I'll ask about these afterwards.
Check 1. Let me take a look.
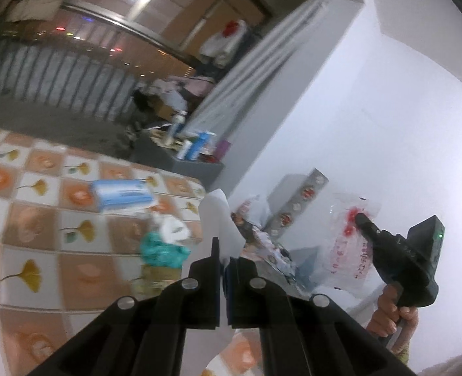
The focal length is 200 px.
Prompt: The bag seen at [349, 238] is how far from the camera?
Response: 24.3 cm

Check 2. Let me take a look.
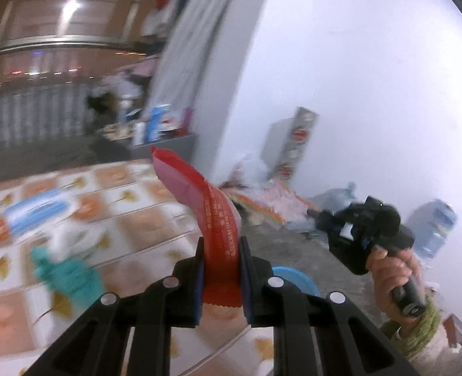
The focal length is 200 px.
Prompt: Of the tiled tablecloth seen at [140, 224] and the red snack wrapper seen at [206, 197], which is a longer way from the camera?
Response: the tiled tablecloth

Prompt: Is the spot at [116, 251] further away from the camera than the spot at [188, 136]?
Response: no

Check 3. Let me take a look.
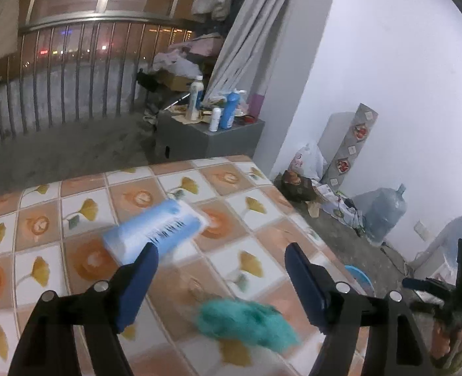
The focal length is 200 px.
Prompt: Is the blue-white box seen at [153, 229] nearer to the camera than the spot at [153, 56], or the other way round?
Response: the blue-white box seen at [153, 229]

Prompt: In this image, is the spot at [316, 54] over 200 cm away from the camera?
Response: no

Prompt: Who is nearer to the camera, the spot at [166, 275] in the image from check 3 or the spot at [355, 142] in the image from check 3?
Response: the spot at [166, 275] in the image from check 3

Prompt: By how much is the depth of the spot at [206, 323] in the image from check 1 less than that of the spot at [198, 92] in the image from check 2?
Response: 123.3 cm

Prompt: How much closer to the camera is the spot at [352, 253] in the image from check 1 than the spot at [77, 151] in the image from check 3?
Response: 88.4 cm

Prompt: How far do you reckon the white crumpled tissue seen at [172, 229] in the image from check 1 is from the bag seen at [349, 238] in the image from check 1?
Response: 27.9 cm

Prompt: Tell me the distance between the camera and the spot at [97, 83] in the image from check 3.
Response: 140.5 cm

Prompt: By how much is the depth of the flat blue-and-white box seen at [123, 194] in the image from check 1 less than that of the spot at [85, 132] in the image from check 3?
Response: 97.4 cm

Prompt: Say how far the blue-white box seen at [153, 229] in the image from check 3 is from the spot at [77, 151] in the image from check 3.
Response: 135.9 cm

